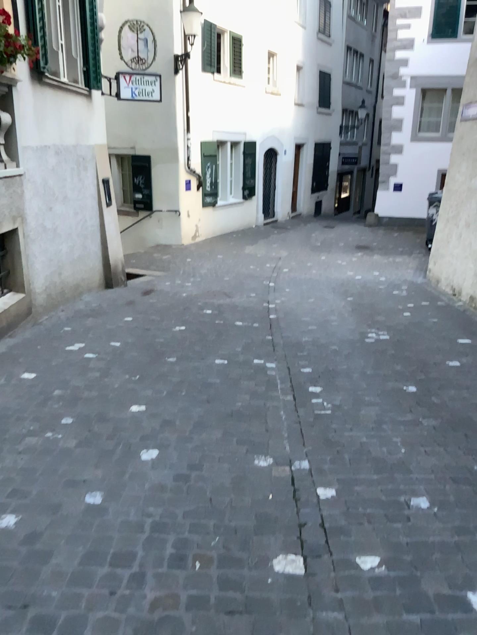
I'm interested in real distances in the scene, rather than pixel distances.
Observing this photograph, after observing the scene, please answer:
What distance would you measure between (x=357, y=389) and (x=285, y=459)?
1.29 m

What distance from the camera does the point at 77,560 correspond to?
6.33 ft

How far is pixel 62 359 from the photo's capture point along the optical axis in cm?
434

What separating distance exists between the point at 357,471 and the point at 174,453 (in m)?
0.96

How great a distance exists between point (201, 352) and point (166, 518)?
8.53 ft

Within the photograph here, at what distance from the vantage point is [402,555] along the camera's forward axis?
2031mm

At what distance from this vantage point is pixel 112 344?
484 centimetres

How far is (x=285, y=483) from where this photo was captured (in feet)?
8.43

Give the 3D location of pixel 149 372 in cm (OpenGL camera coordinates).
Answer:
(-69, -48, -417)

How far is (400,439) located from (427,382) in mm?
1151

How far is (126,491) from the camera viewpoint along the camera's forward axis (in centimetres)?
243

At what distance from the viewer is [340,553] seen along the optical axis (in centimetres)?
205

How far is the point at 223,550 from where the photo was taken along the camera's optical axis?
2039mm

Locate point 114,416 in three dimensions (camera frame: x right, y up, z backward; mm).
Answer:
(-762, -658, -3283)

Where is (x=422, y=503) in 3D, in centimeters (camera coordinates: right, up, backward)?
(83, -87, -238)

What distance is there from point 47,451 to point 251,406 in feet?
4.43

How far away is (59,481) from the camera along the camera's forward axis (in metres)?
2.48

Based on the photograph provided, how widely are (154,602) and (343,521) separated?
892 mm
